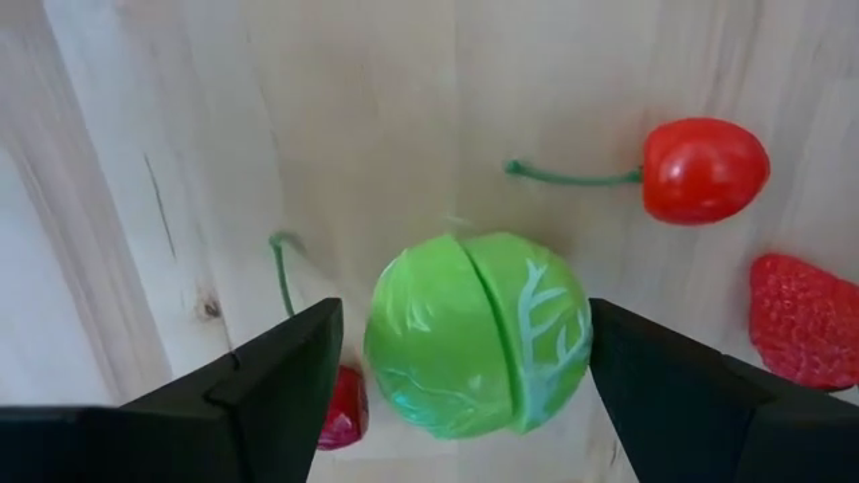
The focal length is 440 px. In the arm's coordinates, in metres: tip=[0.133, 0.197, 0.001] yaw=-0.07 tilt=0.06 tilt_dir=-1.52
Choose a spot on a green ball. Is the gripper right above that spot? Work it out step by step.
Green ball: pixel (479, 333)
Going straight down, the gripper lands at: (473, 321)
Gap right in the image ≈ 0.000 m
Gap up in the image ≈ 0.008 m (as if seen from straight overhead; perspective puts the point's pixel below the landing spot)
Image right, in the arm's axes = (cos(yaw), sin(yaw)) = (cos(-0.07), sin(-0.07)) = (0.998, -0.070)
Image up, in the arm's axes = (-sin(yaw), cos(yaw)) = (0.070, 0.998)
Move = gap right * image right + gap up * image up = 0.000 * (0.998, -0.070) + 0.008 * (0.070, 0.998) = (0.001, 0.008) m
New position = tip + move = (0.133, 0.197) + (0.001, 0.008) = (0.134, 0.205) m
Distance to move = sqrt(0.001^2 + 0.008^2) = 0.008 m
Lined up (within 0.02 m)? 0.008 < 0.02, so yes
